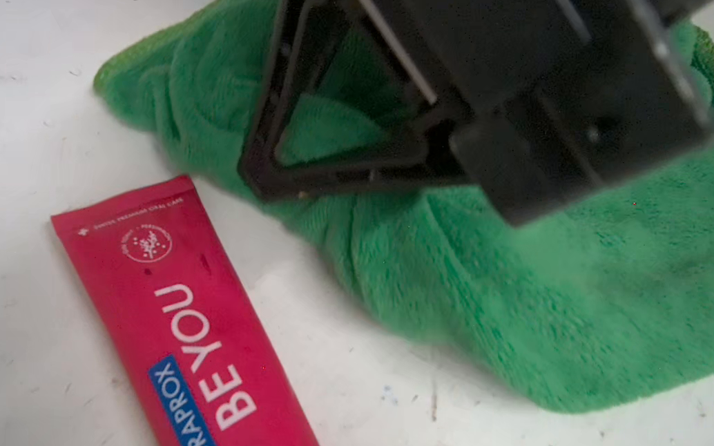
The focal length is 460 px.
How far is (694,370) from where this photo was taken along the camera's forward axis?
0.148 metres

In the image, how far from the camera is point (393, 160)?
11.4 centimetres

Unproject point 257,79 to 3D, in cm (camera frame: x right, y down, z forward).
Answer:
(-3.1, -4.0, 14.0)

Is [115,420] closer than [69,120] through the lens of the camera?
Yes

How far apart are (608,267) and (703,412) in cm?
5.0

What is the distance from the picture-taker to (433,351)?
5.61 inches

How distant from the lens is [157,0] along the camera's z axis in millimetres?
187

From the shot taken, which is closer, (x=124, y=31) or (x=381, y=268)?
(x=381, y=268)

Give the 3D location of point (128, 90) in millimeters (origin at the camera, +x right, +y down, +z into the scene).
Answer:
(-78, -42, 149)

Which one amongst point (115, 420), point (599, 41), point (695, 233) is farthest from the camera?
point (695, 233)

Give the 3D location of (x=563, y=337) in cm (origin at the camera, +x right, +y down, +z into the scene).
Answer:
(5.5, 3.0, 13.9)

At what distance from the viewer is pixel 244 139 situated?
13.7 cm

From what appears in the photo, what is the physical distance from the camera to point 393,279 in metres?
0.129

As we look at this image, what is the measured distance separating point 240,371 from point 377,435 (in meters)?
0.042

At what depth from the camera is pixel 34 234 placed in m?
0.128

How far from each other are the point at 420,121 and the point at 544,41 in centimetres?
3.2

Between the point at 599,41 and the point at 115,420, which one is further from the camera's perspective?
the point at 115,420

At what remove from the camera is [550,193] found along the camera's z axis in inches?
3.24

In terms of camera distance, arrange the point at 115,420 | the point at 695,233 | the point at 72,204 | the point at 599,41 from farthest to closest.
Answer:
the point at 695,233, the point at 72,204, the point at 115,420, the point at 599,41

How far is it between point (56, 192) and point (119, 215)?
2.8cm

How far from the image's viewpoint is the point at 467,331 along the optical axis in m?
0.128

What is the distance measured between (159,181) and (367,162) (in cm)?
7.4

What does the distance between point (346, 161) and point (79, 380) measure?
91 mm
